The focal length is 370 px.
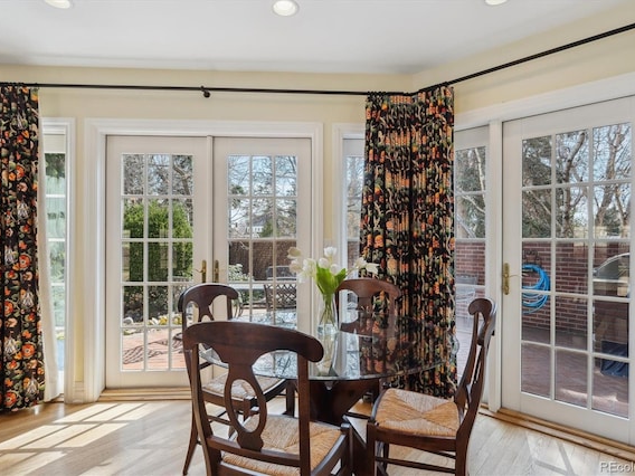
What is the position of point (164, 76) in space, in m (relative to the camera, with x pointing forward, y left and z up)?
(2.83, 1.18, 1.25)

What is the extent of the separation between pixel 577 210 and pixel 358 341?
171 cm

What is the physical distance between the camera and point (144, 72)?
111 inches

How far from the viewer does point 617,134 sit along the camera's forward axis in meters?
2.22

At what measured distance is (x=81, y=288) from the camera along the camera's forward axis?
2790 millimetres

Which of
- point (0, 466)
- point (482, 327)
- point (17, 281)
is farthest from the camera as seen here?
point (17, 281)

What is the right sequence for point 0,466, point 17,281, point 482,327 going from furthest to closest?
1. point 17,281
2. point 0,466
3. point 482,327

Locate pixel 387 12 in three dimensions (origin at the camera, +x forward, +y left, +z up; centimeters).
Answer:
(219, -42, 134)

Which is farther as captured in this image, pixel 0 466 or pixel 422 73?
pixel 422 73

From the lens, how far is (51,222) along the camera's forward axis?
2865 millimetres

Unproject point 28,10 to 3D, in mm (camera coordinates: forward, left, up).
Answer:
(2144, 1702, 1340)

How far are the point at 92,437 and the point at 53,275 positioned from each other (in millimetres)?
1314

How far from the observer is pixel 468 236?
286 centimetres

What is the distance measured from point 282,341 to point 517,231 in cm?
214

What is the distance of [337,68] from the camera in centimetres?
286

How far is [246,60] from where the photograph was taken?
9.05 ft

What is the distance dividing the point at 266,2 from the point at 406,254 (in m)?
1.91

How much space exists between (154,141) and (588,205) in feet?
10.3

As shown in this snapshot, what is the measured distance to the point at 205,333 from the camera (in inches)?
46.7

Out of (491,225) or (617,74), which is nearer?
(617,74)

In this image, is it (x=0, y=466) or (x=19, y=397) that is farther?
(x=19, y=397)

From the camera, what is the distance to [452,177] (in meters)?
2.68

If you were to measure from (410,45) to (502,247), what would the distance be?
1563 millimetres
